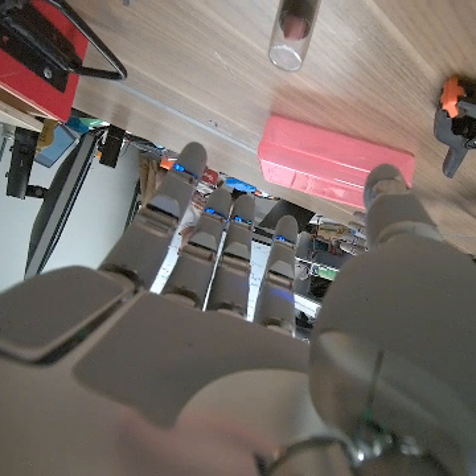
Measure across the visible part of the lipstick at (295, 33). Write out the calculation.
Actual size ~ 1.9 cm
Endpoints: (272, 27), (311, 38)
Apparent size = sqrt((311 - 272)**2 + (38 - 27)**2) = 41 px
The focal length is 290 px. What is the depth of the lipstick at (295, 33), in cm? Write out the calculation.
Distance = focal length * actual size / apparent size = 290 * 1.9 / 41 = 13.4 cm
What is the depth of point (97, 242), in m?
2.143
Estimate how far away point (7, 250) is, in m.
1.893
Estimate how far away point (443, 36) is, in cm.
20.1
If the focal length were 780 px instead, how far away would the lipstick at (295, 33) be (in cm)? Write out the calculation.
Distance = focal length * actual size / apparent size = 780 * 1.9 / 41 = 36.1 cm
